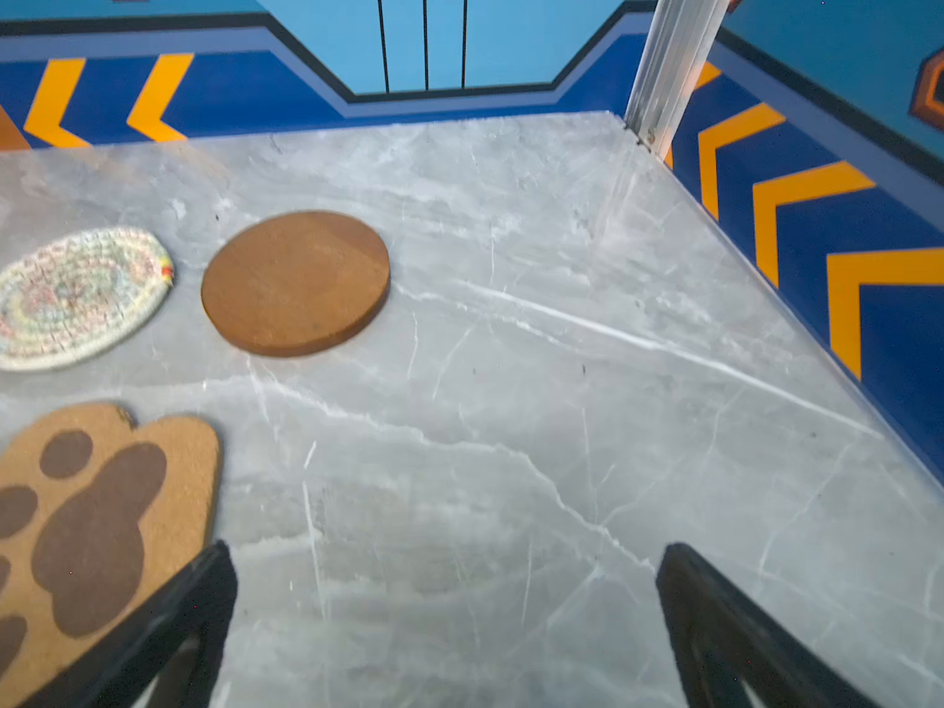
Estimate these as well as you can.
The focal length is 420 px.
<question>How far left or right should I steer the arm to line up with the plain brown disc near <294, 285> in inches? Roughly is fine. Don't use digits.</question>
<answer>Left four inches.</answer>
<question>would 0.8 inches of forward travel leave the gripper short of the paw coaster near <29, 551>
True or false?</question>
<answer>True.</answer>
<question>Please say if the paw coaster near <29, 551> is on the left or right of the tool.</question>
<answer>Left.</answer>
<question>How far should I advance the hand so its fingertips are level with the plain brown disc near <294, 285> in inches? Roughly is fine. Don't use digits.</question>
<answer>Seven inches.</answer>
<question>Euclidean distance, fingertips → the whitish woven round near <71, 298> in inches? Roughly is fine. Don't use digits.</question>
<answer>Eleven inches.</answer>
